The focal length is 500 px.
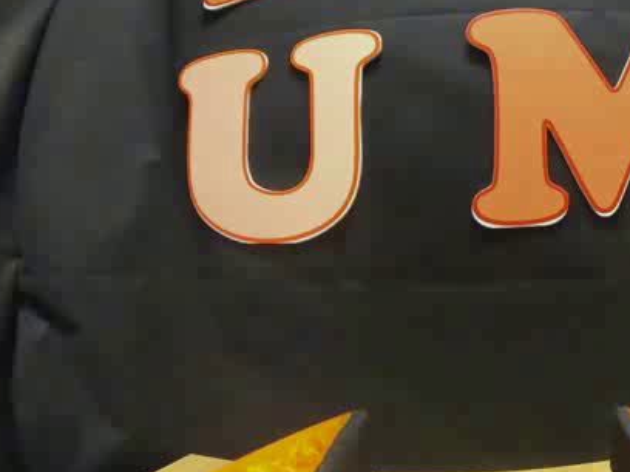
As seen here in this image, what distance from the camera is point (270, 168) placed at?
685mm

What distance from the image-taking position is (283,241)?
680 mm

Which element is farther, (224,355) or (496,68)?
(224,355)

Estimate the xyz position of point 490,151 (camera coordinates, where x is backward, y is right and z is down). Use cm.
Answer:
(-58.4, 21.8, -12.1)

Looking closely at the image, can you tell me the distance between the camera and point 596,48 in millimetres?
528

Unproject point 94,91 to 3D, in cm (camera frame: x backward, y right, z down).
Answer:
(-78.3, -41.0, -26.4)

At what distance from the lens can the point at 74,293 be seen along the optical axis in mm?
821

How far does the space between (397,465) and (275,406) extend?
0.664ft

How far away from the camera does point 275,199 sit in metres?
0.68

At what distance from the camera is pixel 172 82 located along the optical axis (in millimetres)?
738

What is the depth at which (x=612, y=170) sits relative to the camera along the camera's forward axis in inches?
20.79

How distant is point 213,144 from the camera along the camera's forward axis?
0.71m

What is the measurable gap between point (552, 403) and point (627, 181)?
0.36 m

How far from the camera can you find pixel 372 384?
0.66 m

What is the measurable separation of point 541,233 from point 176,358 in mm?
592

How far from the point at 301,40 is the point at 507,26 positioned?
0.952ft

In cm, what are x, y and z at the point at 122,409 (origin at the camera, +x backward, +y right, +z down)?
(-81.6, -38.0, 35.1)

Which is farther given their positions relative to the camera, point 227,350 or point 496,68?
point 227,350

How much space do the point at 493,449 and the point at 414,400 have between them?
0.14 meters

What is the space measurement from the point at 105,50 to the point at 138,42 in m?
0.08

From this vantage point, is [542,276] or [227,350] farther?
[227,350]
